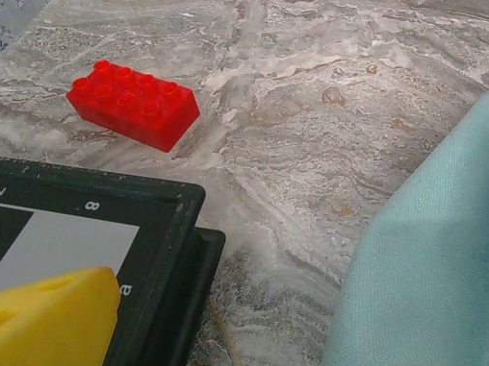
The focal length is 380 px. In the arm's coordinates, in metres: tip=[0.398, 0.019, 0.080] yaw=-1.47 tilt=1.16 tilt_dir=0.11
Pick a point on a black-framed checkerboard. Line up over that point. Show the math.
Black-framed checkerboard: pixel (74, 242)
Going straight down, the gripper lands at: (308, 348)
Gap right in the picture ≈ -0.078 m
Gap up in the picture ≈ 0.023 m
Picture right, in the arm's axes = (cos(yaw), sin(yaw)) = (cos(-1.47), sin(-1.47)) = (0.101, -0.995)
Picture up, in the arm's axes = (-sin(yaw), cos(yaw)) = (0.995, 0.101)
Move = gap right · picture right + gap up · picture up = -0.078 · (0.101, -0.995) + 0.023 · (0.995, 0.101) = (0.015, 0.080) m
Target = tip + move = (0.398, 0.019) + (0.015, 0.080) = (0.413, 0.099) m
Distance to move = √(0.015² + 0.080²) = 0.081 m
Lined up before moving (within 0.02 m)? 0.081 ≥ 0.02, so no
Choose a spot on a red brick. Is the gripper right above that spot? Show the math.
Red brick: pixel (132, 102)
Going straight down, the gripper lands at: (308, 348)
Gap right in the picture ≈ -0.091 m
Gap up in the picture ≈ 0.112 m
Picture right, in the arm's axes = (cos(yaw), sin(yaw)) = (cos(-1.47), sin(-1.47)) = (0.101, -0.995)
Picture up, in the arm's axes = (-sin(yaw), cos(yaw)) = (0.995, 0.101)
Move = gap right · picture right + gap up · picture up = -0.091 · (0.101, -0.995) + 0.112 · (0.995, 0.101) = (0.102, 0.102) m
Target = tip + move = (0.398, 0.019) + (0.102, 0.102) = (0.500, 0.121) m
Distance to move = √(0.102² + 0.102²) = 0.144 m
Lined up (within 0.02 m)? 0.144 ≥ 0.02, so no
